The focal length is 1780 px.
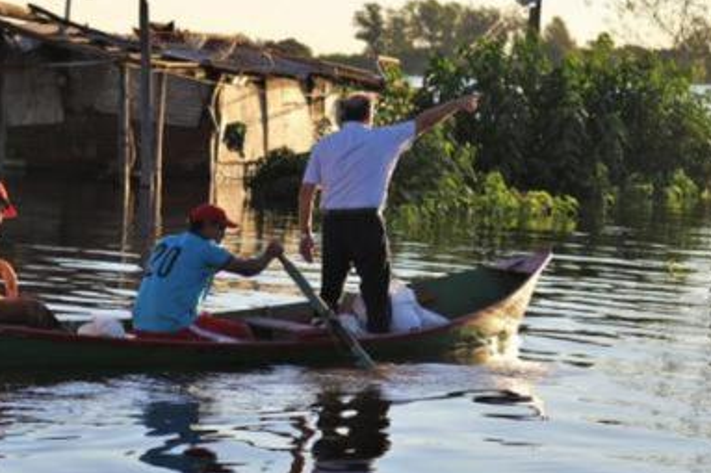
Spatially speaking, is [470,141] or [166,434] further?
[470,141]

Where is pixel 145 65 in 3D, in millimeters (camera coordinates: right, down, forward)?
(-3663, -2984, 30925)

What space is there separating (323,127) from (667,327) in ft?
84.0

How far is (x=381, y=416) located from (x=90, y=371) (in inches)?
82.1

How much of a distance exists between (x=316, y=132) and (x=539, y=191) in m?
7.45

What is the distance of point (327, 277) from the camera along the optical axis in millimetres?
13431

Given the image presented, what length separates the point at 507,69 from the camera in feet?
132

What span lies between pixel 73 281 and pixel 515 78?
23263 mm

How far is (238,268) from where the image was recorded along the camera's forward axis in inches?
484

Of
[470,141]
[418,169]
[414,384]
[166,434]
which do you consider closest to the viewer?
[166,434]

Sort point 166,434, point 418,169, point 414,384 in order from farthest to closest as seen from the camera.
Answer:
point 418,169 > point 414,384 > point 166,434

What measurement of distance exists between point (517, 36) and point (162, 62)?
11272mm

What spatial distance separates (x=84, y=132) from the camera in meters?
36.8

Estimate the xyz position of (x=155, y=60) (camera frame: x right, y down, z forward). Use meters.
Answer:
(-3.79, -3.34, 33.48)

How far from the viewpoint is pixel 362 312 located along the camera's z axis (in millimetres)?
13869

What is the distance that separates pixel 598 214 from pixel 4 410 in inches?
1026

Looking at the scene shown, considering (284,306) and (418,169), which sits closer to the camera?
(284,306)

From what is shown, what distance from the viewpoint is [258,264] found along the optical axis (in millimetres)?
12269

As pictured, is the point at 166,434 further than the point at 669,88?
No

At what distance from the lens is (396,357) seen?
531 inches

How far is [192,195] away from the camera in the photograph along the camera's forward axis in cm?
3352

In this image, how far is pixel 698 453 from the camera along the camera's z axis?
10.5 meters

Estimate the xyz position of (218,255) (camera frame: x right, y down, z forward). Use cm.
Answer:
(-95, 13, 1226)
